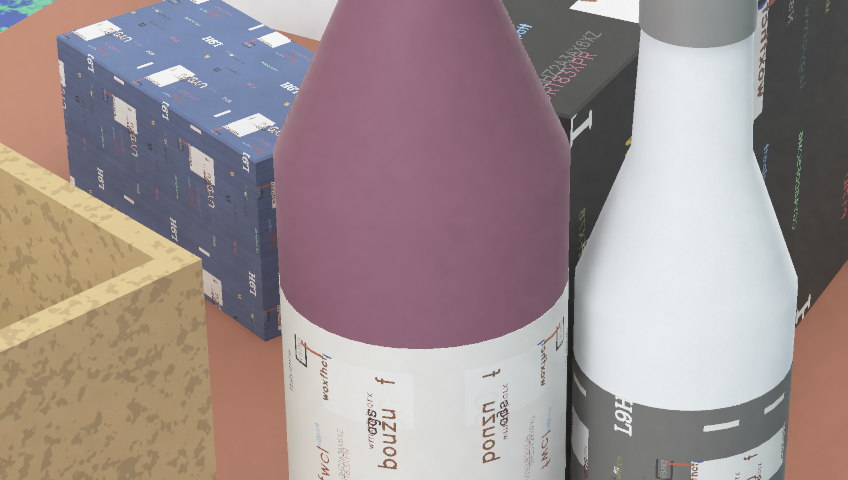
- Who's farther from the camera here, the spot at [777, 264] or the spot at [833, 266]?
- The spot at [833, 266].
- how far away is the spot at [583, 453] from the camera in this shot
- 27.1 in.
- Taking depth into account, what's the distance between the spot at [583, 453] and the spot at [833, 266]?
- 10.7 in.
